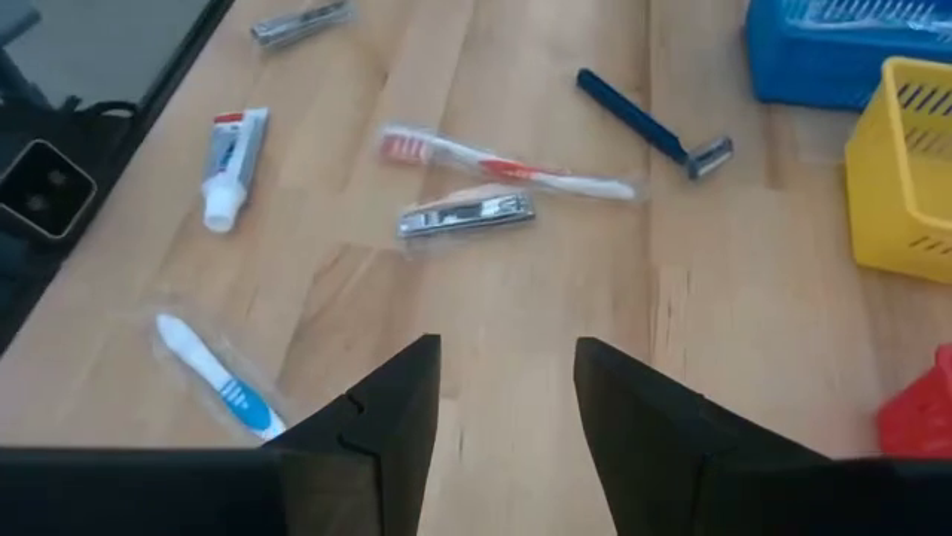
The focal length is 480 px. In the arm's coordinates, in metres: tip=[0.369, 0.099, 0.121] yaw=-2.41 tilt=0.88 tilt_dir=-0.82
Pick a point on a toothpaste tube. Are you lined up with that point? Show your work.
Toothpaste tube: at (232, 164)
Where the gripper would land, going straight down: (503, 452)
Offset right in the image ≈ -0.158 m
Offset up in the image ≈ 0.162 m
Image right, in the arm's axes = (cos(yaw), sin(yaw)) = (cos(-2.41), sin(-2.41)) = (-0.744, -0.668)
Image up, in the arm's axes = (-sin(yaw), cos(yaw)) = (0.668, -0.744)
Move = offset right × image right + offset up × image up = -0.158 × (-0.744, -0.668) + 0.162 × (0.668, -0.744) = (0.226, -0.015) m
Target = tip + move = (0.369, 0.099) + (0.226, -0.015) = (0.595, 0.084) m
Distance to move = √(0.226² + (-0.015)²) = 0.226 m
Lined up (within 0.02 m)? 0.226 ≥ 0.02, so no
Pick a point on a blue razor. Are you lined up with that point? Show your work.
Blue razor: at (653, 127)
Where the gripper would land, going straight down: (503, 452)
Offset right in the image ≈ 0.102 m
Offset up in the image ≈ 0.192 m
Image right, in the arm's axes = (cos(yaw), sin(yaw)) = (cos(-2.41), sin(-2.41)) = (-0.744, -0.668)
Image up, in the arm's axes = (-sin(yaw), cos(yaw)) = (0.668, -0.744)
Move = offset right × image right + offset up × image up = 0.102 × (-0.744, -0.668) + 0.192 × (0.668, -0.744) = (0.052, -0.211) m
Target = tip + move = (0.369, 0.099) + (0.052, -0.211) = (0.421, -0.112) m
Distance to move = √(0.052² + (-0.211)²) = 0.217 m
Lined up (within 0.02 m)? 0.217 ≥ 0.02, so no
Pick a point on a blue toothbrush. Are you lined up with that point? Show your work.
Blue toothbrush: at (216, 371)
Where the gripper would land, going straight down: (503, 452)
Offset right in the image ≈ -0.139 m
Offset up in the image ≈ 0.036 m
Image right, in the arm's axes = (cos(yaw), sin(yaw)) = (cos(-2.41), sin(-2.41)) = (-0.744, -0.668)
Image up, in the arm's axes = (-sin(yaw), cos(yaw)) = (0.668, -0.744)
Move = offset right × image right + offset up × image up = -0.139 × (-0.744, -0.668) + 0.036 × (0.668, -0.744) = (0.127, 0.066) m
Target = tip + move = (0.369, 0.099) + (0.127, 0.066) = (0.496, 0.165) m
Distance to move = √(0.127² + 0.066²) = 0.143 m
Lined up (within 0.02 m)? 0.143 ≥ 0.02, so no
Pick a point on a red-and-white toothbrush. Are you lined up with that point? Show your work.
Red-and-white toothbrush: at (506, 168)
Where the gripper would land, going straight down: (503, 452)
Offset right in the image ≈ 0.007 m
Offset up in the image ≈ 0.164 m
Image right, in the arm's axes = (cos(yaw), sin(yaw)) = (cos(-2.41), sin(-2.41)) = (-0.744, -0.668)
Image up, in the arm's axes = (-sin(yaw), cos(yaw)) = (0.668, -0.744)
Move = offset right × image right + offset up × image up = 0.007 × (-0.744, -0.668) + 0.164 × (0.668, -0.744) = (0.104, -0.127) m
Target = tip + move = (0.369, 0.099) + (0.104, -0.127) = (0.473, -0.028) m
Distance to move = √(0.104² + (-0.127)²) = 0.164 m
Lined up (within 0.02 m)? 0.164 ≥ 0.02, so no
